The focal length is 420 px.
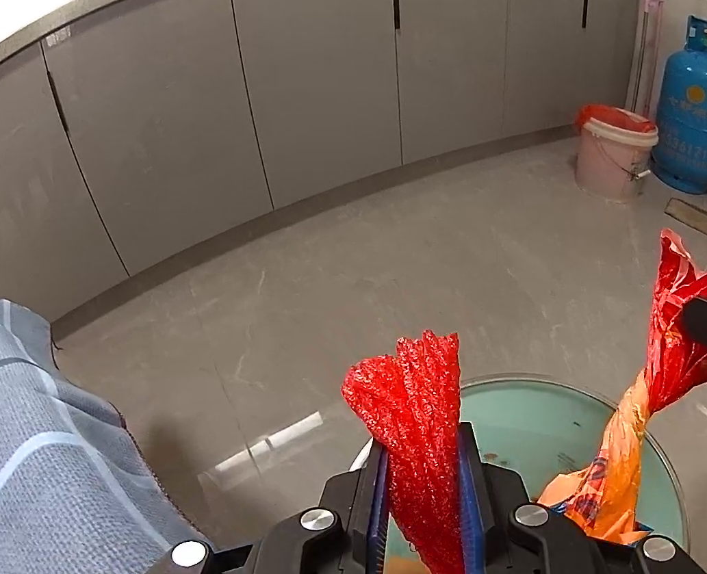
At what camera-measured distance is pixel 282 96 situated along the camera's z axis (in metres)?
0.95

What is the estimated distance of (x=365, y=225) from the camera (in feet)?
3.76

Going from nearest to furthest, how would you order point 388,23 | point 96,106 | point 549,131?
point 96,106 < point 388,23 < point 549,131

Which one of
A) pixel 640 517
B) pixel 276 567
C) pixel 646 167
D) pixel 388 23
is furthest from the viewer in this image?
pixel 646 167

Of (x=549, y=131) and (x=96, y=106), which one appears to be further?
(x=549, y=131)

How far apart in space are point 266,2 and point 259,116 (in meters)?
0.28

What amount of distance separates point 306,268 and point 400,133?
48.1 centimetres

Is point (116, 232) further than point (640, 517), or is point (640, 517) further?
point (116, 232)

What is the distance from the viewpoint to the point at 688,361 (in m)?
0.12

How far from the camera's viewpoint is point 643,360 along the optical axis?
2.297 ft

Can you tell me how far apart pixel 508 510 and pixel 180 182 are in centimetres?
102.7

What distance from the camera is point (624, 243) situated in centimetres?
98.1

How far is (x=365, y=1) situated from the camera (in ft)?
2.88

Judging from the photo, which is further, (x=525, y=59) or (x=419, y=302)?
(x=525, y=59)

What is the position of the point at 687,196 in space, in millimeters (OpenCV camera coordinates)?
(1169, -371, 1145)

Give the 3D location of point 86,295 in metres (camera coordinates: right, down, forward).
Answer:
(-0.712, 0.001, 0.960)

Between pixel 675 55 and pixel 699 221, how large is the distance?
604 millimetres

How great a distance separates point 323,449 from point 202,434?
9.45 inches

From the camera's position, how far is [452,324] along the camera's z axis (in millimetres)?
845

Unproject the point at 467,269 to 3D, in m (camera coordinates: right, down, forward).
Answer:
(0.265, -0.044, 0.965)

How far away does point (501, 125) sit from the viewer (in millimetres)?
1308

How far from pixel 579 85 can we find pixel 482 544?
1.75m

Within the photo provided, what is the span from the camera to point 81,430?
198 mm
